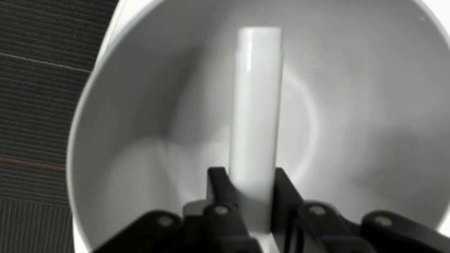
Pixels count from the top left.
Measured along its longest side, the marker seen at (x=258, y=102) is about 7 centimetres.
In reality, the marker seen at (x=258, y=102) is 2 centimetres wide.
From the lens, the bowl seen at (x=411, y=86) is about 18 centimetres away.
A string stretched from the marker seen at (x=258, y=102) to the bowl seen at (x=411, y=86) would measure 9 centimetres.
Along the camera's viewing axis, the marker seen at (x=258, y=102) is 14 centimetres out.
